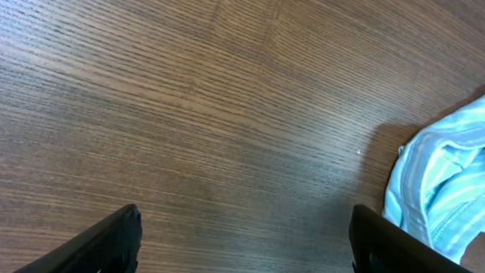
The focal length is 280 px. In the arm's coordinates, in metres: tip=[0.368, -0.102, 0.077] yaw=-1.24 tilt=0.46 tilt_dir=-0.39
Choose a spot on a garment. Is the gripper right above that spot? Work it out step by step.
Garment: pixel (459, 179)
Going straight down, the gripper lands at: (204, 157)
Gap right in the image ≈ 0.221 m
Gap up in the image ≈ -0.033 m
Image right, in the arm's axes = (cos(yaw), sin(yaw)) = (cos(-1.24), sin(-1.24)) = (0.325, -0.946)
Image up, in the arm's axes = (-sin(yaw), cos(yaw)) = (0.946, 0.325)
Move = gap right × image right + gap up × image up = 0.221 × (0.325, -0.946) + (-0.033) × (0.946, 0.325) = (0.041, -0.220) m
New position = tip + move = (0.368, -0.102) + (0.041, -0.220) = (0.409, -0.322) m
Length of the move = √(0.041² + (-0.220)²) = 0.224 m
Lined up (within 0.02 m)? 0.224 ≥ 0.02, so no
